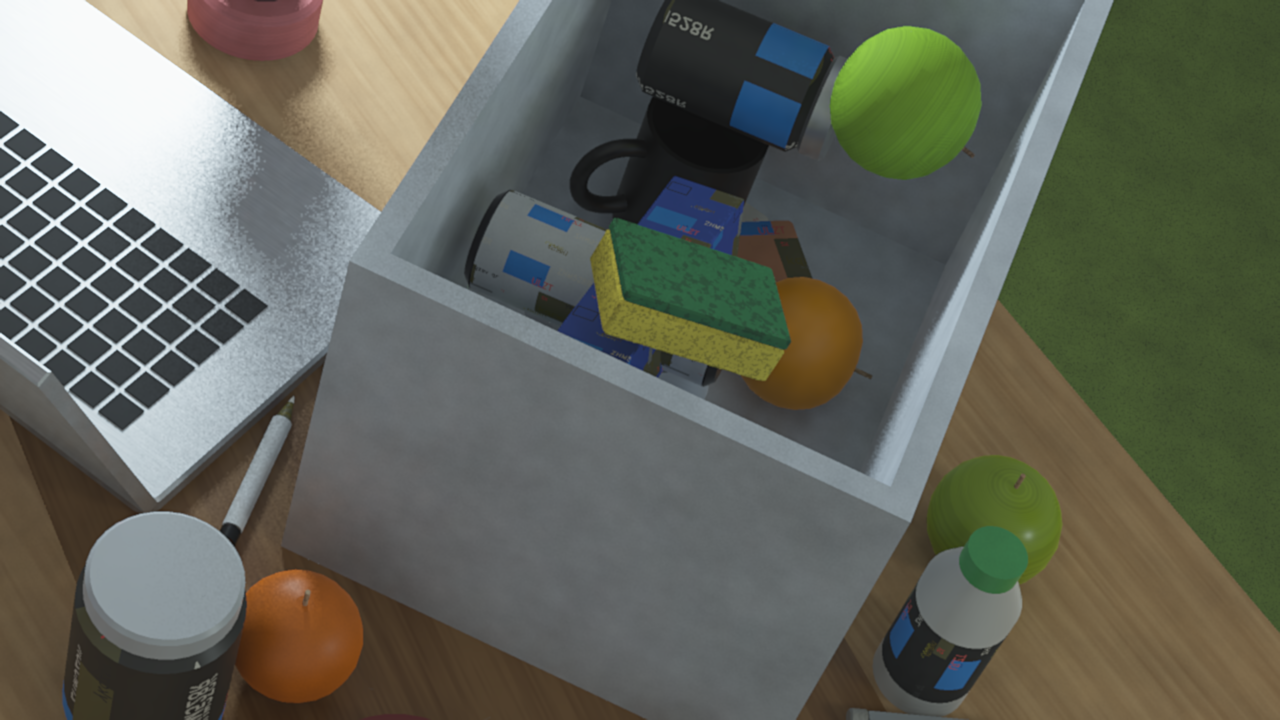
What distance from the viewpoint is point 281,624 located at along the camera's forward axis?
3.712ft

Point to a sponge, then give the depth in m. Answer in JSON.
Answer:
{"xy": [689, 300], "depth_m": 1.137}

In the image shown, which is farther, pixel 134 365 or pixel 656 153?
pixel 656 153

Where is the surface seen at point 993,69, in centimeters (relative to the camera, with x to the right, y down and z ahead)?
(18.9, -15.5, 133.4)

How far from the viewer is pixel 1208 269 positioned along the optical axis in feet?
7.928

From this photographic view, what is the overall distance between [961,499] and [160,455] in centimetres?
40.3

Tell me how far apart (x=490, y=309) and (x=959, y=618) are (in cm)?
29.2

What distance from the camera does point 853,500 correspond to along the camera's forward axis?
1.045 m

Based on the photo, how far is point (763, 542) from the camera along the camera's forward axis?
108.6cm

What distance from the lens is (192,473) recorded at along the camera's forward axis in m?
1.224

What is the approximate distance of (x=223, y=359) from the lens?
1267 millimetres

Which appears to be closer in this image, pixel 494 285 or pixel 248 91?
pixel 494 285

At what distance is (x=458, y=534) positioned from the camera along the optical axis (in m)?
1.162

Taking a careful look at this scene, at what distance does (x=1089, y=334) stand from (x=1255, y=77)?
0.455 metres

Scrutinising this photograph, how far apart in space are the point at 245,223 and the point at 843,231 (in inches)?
13.65

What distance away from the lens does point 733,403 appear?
1343mm

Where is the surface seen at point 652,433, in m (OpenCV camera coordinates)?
(0.005, 0.031, 1.062)

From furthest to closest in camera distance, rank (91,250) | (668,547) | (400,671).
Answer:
(91,250) > (400,671) > (668,547)

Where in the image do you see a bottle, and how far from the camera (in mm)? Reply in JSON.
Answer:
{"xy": [952, 624], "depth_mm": 1192}
